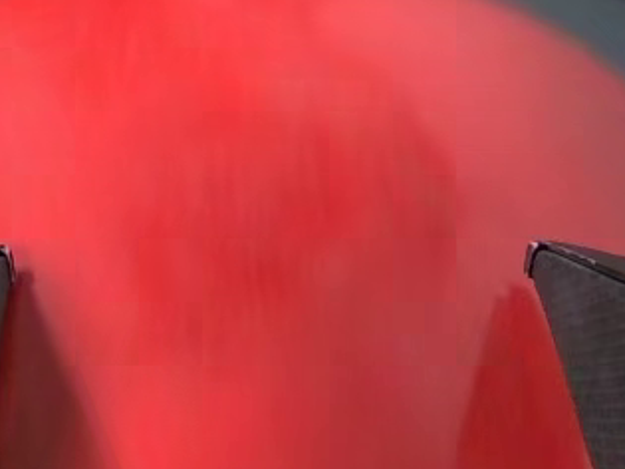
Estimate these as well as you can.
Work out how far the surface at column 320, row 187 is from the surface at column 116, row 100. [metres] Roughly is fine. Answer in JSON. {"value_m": 0.03}
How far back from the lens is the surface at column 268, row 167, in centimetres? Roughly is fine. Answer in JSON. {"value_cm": 12}
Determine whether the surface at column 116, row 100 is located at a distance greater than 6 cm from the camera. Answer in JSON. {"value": true}
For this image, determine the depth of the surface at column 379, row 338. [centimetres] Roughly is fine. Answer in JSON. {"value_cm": 11}
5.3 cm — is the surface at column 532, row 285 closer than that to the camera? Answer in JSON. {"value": false}
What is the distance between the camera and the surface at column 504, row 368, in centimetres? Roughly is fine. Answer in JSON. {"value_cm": 11}
